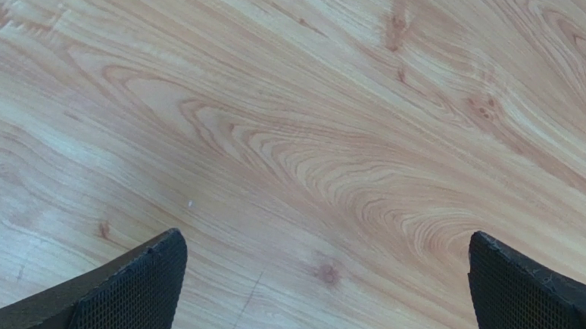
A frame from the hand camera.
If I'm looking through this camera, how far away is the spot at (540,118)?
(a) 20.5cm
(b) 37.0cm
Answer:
b
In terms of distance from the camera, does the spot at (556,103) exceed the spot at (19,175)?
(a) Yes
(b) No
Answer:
a
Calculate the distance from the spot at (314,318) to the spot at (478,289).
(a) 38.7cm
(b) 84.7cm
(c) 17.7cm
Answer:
c
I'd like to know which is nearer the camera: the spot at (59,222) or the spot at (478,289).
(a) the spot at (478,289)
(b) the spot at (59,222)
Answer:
a
